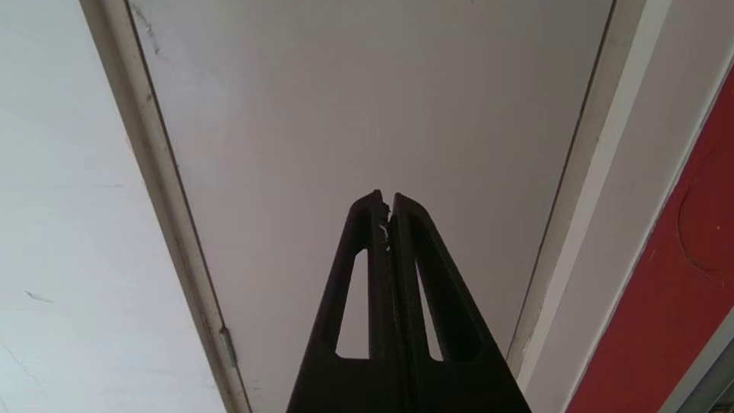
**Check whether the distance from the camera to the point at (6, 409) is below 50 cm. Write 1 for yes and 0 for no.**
0

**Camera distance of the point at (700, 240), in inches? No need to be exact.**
The camera is 23 in from the point at (700, 240).

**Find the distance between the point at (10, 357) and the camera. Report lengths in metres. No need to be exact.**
Its depth is about 0.82 m.

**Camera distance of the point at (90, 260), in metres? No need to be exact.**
0.69 m, roughly.

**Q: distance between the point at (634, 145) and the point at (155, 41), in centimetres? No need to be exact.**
About 56 cm, straight-line.

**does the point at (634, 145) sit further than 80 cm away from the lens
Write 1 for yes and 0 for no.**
0

